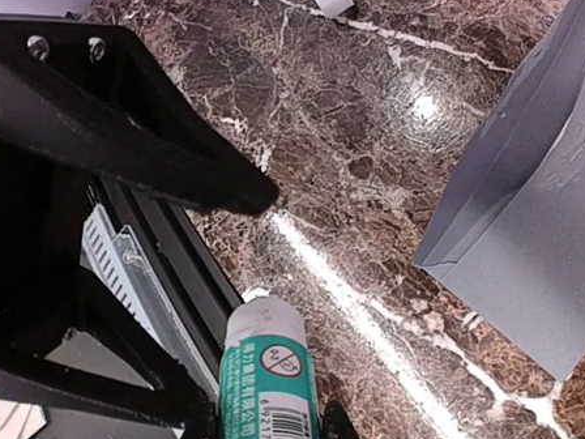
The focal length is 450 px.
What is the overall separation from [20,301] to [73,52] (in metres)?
0.08

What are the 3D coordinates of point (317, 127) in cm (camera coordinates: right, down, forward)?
(1.8, -6.5, 31.4)

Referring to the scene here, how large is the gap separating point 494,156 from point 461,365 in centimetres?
12.1

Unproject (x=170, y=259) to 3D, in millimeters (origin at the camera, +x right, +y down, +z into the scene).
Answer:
(-104, 35, 373)

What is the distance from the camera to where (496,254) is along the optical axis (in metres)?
0.23

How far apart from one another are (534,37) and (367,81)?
11.9 cm

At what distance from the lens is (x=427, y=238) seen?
0.24m

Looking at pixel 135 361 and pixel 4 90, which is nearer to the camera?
pixel 4 90

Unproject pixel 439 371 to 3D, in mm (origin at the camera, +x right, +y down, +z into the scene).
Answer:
(87, 90, 245)

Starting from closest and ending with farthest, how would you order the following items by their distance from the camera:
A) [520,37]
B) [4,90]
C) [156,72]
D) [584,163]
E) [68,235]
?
[4,90] < [156,72] < [68,235] < [584,163] < [520,37]

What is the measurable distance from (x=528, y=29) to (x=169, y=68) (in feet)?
1.07

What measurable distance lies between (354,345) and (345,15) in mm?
238

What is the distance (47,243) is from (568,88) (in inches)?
10.78

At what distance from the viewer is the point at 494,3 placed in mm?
255

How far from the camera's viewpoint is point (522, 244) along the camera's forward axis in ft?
0.75

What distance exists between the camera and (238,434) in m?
0.08

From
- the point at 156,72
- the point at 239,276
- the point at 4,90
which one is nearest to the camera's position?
the point at 4,90

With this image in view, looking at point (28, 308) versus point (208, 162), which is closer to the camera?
point (208, 162)

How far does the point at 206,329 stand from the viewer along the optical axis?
1.118ft

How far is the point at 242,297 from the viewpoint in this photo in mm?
326

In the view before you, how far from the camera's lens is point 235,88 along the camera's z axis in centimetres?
36.3

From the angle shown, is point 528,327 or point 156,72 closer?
point 156,72

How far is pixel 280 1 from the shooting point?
35.3 centimetres
